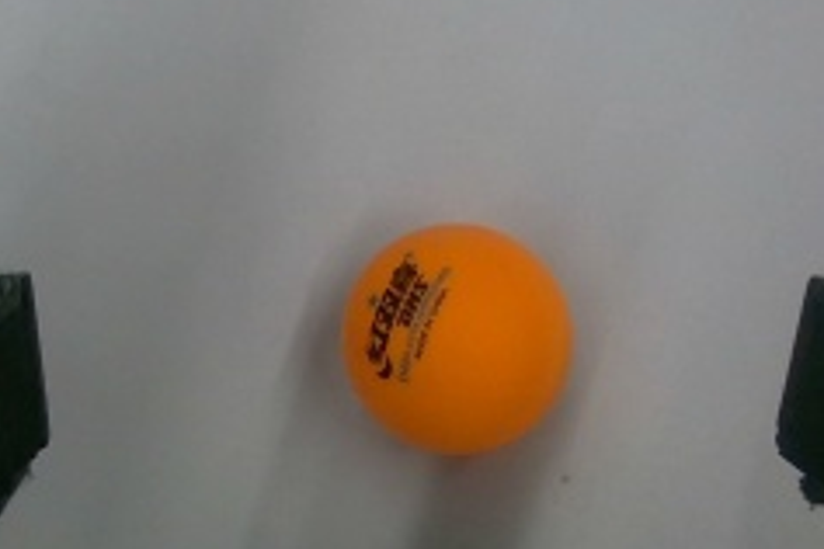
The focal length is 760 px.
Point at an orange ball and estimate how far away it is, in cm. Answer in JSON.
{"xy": [460, 328], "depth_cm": 12.2}
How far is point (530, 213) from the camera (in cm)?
16.7
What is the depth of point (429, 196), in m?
0.171
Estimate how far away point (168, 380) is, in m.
0.169
